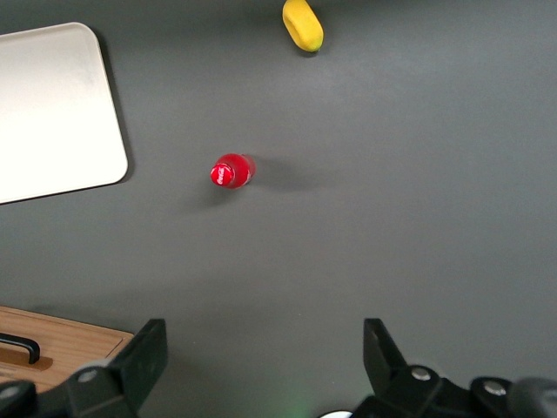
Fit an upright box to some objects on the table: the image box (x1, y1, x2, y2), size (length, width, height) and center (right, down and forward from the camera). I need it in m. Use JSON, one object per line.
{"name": "red soda bottle", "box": [211, 153, 256, 189], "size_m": [0.050, 0.048, 0.157], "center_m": [-0.064, -0.061, 0.522]}

